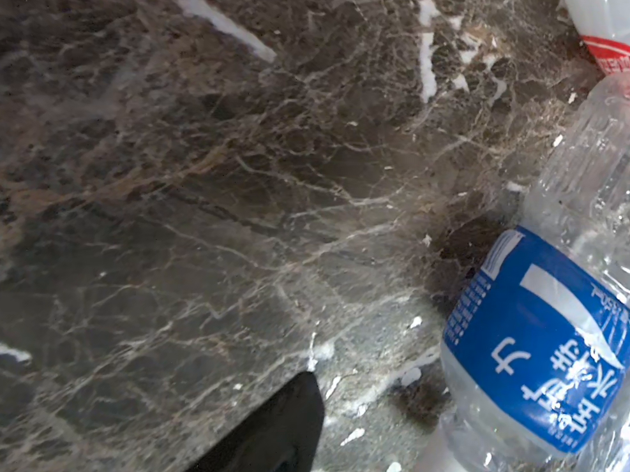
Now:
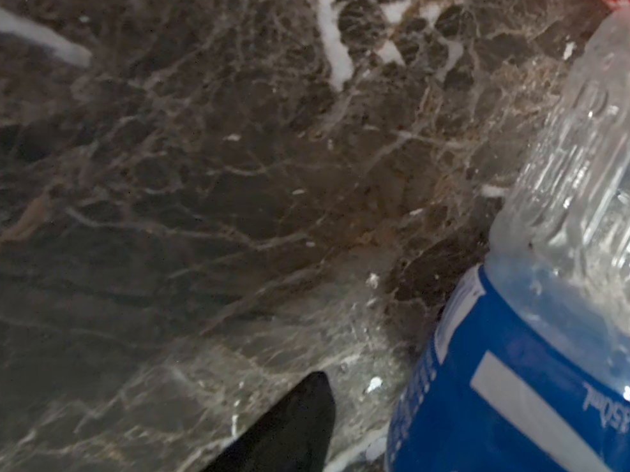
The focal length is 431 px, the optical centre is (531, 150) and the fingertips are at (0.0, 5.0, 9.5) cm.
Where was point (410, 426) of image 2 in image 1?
[470, 319]
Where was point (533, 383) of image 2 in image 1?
[562, 280]
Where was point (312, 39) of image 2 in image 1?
[414, 66]
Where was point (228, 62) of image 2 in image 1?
[360, 73]
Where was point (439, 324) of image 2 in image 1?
[485, 263]
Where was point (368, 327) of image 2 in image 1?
[418, 276]
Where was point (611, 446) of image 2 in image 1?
[606, 321]
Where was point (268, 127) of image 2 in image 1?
[376, 120]
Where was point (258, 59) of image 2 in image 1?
[378, 74]
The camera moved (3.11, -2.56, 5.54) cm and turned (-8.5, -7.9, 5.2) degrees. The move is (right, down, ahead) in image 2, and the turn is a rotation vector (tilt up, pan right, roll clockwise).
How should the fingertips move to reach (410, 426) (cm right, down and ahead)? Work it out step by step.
Same point in image 1: (470, 319)
Lens distortion: small
Without the rotation = (470, 319) rotated by (8.5, 7.9, -5.2) degrees = (543, 250)
Shift in y = 250 - 426 = -176 px
Pixels from centre = 250 - 150 = 100 px
Depth = (focal length * move down - pixels from centre * move ahead) / shift = (431 * (-2.56) - 100 * 5.54) / (-176) = (-1103.36 - 554) / (-176) = -1657.36 / (-176) = 9.4 cm
Right of the camera ≈ -2.6 cm
Down from the camera ≈ 5.6 cm
Offset = (right, down, depth) - fingertips = (-2.6, 5.6, 9.4) - (0.0, 5.0, 9.5) = (-2.6, 0.6, -0.1) cm
Between the fingers? maybe
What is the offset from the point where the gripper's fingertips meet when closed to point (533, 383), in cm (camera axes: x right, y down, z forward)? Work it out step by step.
Same point in image 1: (562, 280)
Lens distortion: small
Without the rotation = (562, 280) rotated by (8.5, 7.9, -5.2) degrees = (629, 209)
Shift in y = 209 - 383 = -174 px
Pixels from centre = 209 - 150 = 59 px
Depth = (focal length * move down - pixels from centre * move ahead) / shift = (431 * (-2.56) - 59 * 5.54) / (-174) = (-1103.36 - 326.86) / (-174) = -1430.22 / (-174) = 8.2 cm
Right of the camera ≈ 0.1 cm
Down from the camera ≈ 4.2 cm
Offset = (right, down, depth) - fingertips = (0.1, 4.2, 8.2) - (0.0, 5.0, 9.5) = (0.1, -0.8, -1.3) cm
Between the fingers? maybe
